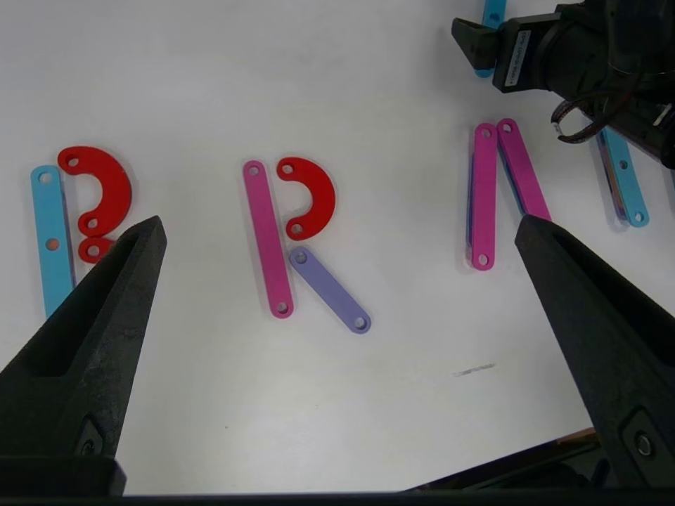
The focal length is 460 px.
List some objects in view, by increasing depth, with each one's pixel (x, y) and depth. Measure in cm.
red curved plastic piece: [103, 245]; 34.0 cm
red curved plastic piece: [113, 206]; 34.6 cm
pink plastic strip: [270, 248]; 36.0 cm
purple plastic strip: [342, 303]; 36.4 cm
red curved plastic piece: [304, 171]; 37.6 cm
pink plastic strip: [482, 217]; 38.6 cm
pink plastic strip: [516, 157]; 40.2 cm

